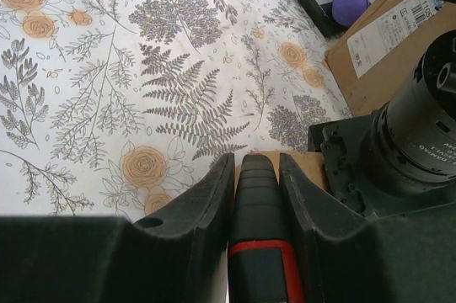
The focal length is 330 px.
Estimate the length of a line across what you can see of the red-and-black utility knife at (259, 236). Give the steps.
Actual size ≈ 1.6 cm
Endpoints: (229, 238), (290, 235)
Apparent size = sqrt((290 - 229)^2 + (238 - 235)^2) = 61 px
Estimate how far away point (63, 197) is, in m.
0.27
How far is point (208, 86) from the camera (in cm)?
36.6
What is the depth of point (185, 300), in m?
0.06
